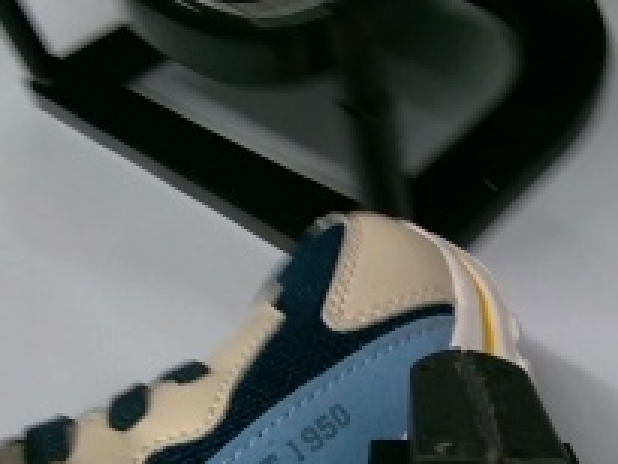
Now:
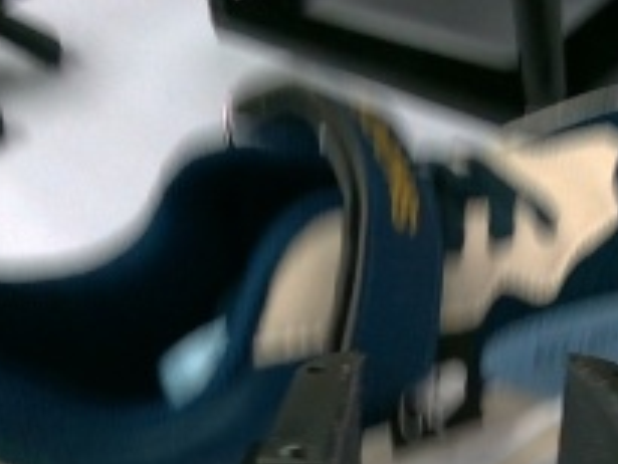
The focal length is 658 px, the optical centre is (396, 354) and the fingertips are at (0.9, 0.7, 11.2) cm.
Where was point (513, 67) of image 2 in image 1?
[355, 198]
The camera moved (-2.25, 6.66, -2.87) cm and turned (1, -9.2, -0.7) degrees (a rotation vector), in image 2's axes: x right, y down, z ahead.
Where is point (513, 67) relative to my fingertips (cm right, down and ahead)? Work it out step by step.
In image 1: (355, 198)
Lens distortion: small
With the camera's turn undone = (355, 198) rotated by (-1, 9.2, 0.7) degrees = (463, 210)
Shift in y = 210 - 67 = 143 px
Pixels from centre = 210 - 354 = -144 px
Depth = (focal length * move down - pixels from centre * move ahead) / shift = (658 * 6.66 - (-144) * (-2.87)) / 143 = (4382.28 - 413.28) / 143 = 3969 / 143 = 27.8 cm
Right of the camera = (x - centre x) * depth / focal length = (513 - 396) * 27.8 / 658 = 4.9 cm
Down from the camera = (y - centre y) * depth / focal length = (67 - 354) * 27.8 / 658 = -12.1 cm
Offset = (right, down, depth) - fingertips = (4.9, -12.1, 27.8) - (0.9, 0.7, 11.2) = (4.0, -12.8, 16.6) cm
Is that point where the fingertips would close? no
